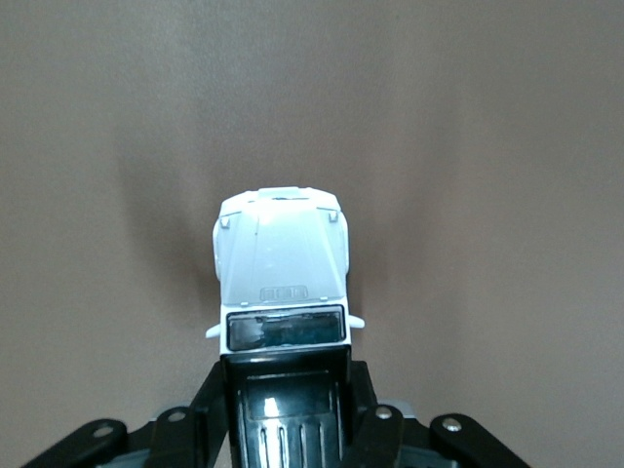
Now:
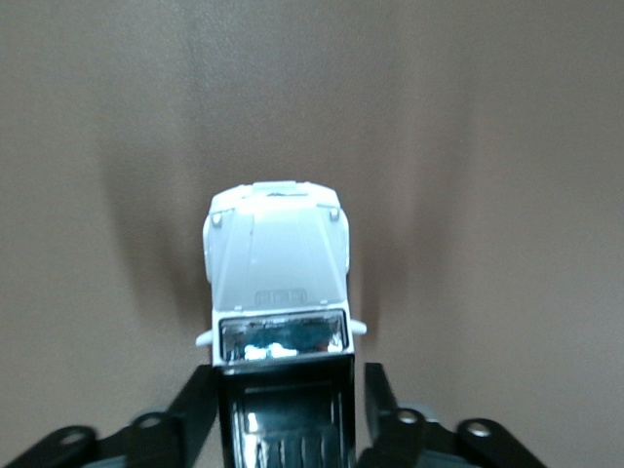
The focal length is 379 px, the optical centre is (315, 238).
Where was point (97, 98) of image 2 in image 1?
[136, 255]
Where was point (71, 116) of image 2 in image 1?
[114, 270]
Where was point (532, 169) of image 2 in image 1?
[516, 290]
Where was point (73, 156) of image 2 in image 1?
[115, 302]
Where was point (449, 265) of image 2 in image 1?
[445, 376]
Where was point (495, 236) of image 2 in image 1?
[485, 349]
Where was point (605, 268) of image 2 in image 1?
[587, 371]
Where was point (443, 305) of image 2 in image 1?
[440, 411]
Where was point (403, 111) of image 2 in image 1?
[400, 250]
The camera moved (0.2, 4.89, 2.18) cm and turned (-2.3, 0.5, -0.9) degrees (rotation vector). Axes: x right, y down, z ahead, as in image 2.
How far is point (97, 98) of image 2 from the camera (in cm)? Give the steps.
Match in image 1: (136, 255)
Lens distortion: small
Corrected for the turn = (136, 255) rotated by (2.3, -0.5, 0.9) degrees = (132, 237)
Parallax in y = 237 - 98 = 139 px
Pixels from centre = 237 - 238 = -1 px
Depth = (focal length * move down - pixels from centre * move ahead) / parallax = (379 * 4.89 - (-1) * 2.18) / 139 = (1853.31 - (-2.18)) / 139 = 1855.49 / 139 = 13.3 cm
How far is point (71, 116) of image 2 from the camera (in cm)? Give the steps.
Match in image 1: (114, 270)
Lens distortion: small
Corrected for the turn = (114, 270) rotated by (2.3, -0.5, 0.9) degrees = (110, 252)
Parallax in y = 252 - 116 = 136 px
Pixels from centre = 252 - 238 = 14 px
Depth = (focal length * move down - pixels from centre * move ahead) / parallax = (379 * 4.89 - 14 * 2.18) / 136 = (1853.31 - 30.52) / 136 = 1822.79 / 136 = 13.4 cm
